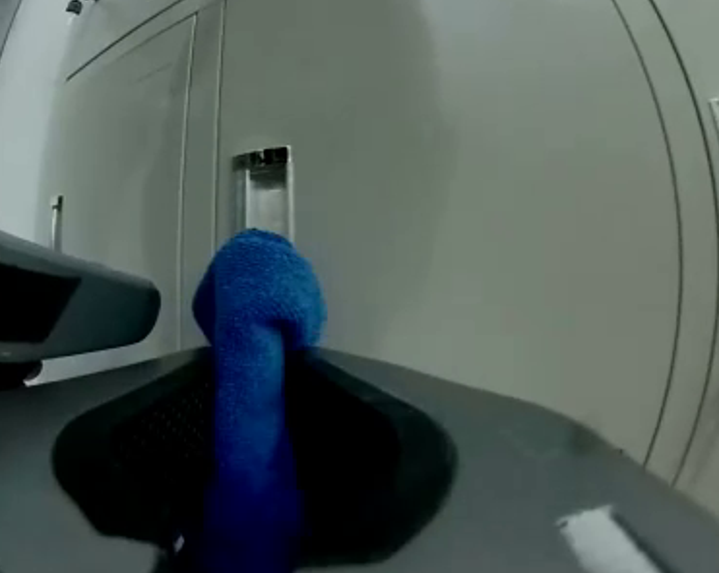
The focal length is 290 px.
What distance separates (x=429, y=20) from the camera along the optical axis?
125mm

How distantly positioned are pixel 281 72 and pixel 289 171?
6.8 centimetres

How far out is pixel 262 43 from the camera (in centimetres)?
14.4

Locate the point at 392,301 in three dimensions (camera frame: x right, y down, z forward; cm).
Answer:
(1.6, 0.7, 15.2)

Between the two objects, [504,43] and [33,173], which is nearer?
[504,43]

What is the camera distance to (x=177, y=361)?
83mm

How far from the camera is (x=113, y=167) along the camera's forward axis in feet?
0.61

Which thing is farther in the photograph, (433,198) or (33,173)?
(33,173)

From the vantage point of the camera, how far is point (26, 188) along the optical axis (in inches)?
8.62

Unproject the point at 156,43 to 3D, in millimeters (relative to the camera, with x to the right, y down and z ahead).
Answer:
(-174, -217, 160)

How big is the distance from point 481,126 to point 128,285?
0.17m

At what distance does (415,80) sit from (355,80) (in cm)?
3.3

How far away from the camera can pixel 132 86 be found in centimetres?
17.0

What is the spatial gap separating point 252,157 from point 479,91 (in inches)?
5.21

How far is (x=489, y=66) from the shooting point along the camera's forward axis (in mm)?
125

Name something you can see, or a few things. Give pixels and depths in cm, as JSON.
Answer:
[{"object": "pale grey metal locker doors", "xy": [499, 142], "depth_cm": 13.1}, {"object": "blue terry cloth", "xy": [254, 295], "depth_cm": 8.6}]

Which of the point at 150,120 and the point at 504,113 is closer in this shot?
the point at 504,113

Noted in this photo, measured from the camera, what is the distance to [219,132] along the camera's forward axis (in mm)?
159
